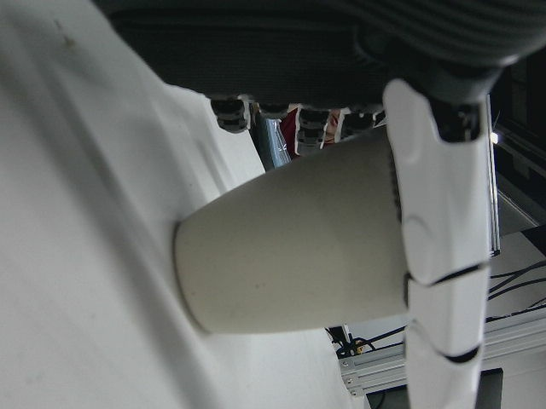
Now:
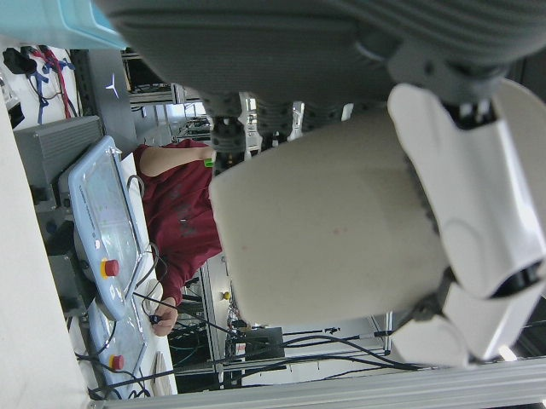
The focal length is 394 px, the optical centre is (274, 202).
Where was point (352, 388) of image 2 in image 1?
out of view
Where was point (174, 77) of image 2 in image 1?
on the gripper
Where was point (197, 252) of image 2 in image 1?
hidden
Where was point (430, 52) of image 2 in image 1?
on the gripper
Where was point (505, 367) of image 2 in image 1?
out of view
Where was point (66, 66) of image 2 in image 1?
hidden
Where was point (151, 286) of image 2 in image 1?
hidden
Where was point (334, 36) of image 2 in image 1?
on the gripper
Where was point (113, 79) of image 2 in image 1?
hidden
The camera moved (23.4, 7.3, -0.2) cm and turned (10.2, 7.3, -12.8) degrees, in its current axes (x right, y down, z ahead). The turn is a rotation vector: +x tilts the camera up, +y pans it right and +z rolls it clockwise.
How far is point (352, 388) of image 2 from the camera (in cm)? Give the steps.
Match in image 1: out of view, so can't triangulate
Depth ≈ 60.5 cm
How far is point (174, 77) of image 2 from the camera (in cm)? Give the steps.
Match in image 1: it moves with the camera, so can't triangulate
Depth ≈ 9.1 cm
